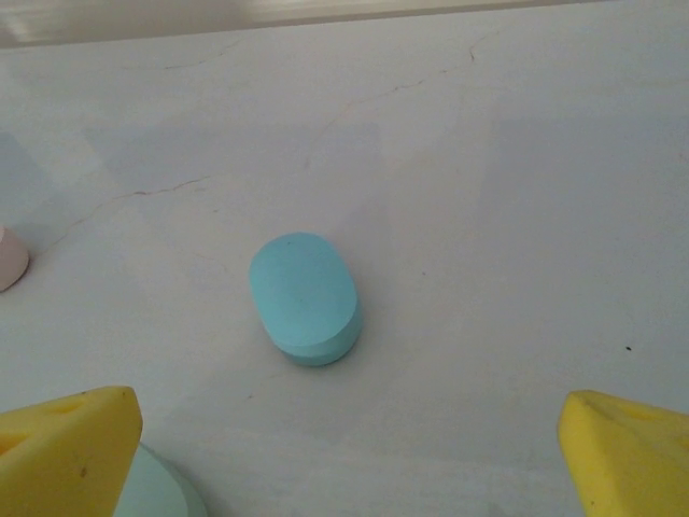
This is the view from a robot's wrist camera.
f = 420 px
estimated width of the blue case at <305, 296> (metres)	0.040
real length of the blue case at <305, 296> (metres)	0.060
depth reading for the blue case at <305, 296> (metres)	0.168
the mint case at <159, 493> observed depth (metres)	0.136
